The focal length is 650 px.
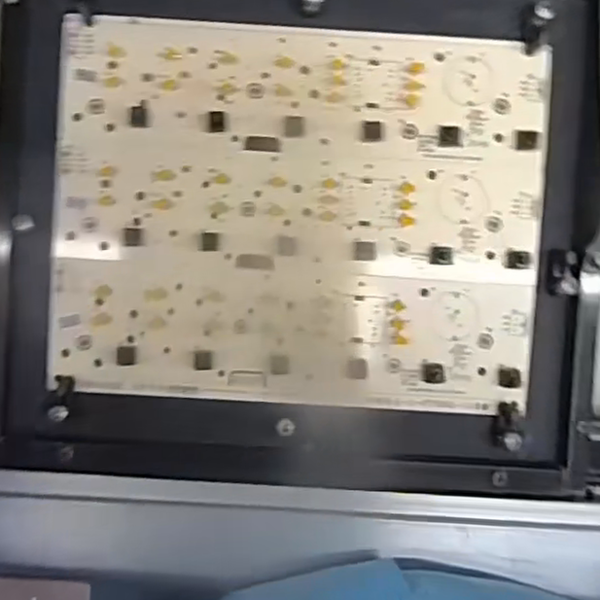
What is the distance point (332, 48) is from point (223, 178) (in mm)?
76

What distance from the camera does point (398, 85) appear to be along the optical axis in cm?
28.9

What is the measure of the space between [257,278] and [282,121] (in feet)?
0.234

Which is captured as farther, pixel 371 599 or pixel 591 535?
pixel 591 535

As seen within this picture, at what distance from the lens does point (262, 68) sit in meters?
0.285

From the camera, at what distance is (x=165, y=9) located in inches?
11.11

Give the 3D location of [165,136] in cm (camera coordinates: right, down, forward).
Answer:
(-6.0, -7.3, 28.2)

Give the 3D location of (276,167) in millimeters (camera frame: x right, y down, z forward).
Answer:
(-11, -59, 288)

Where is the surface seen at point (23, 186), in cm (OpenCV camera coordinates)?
(-12.3, -5.1, 27.8)

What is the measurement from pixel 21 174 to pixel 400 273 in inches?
6.87

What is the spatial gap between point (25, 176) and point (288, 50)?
130 millimetres

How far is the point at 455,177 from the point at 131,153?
14.6 centimetres

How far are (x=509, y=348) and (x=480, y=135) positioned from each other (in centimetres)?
9.7

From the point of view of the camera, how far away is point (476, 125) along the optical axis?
0.296m

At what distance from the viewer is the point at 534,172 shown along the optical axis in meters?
0.297

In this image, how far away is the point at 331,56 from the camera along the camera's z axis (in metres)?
0.287

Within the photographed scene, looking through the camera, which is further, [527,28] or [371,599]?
[527,28]

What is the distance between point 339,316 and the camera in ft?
0.966

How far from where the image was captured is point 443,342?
0.300 meters

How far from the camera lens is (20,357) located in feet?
0.915
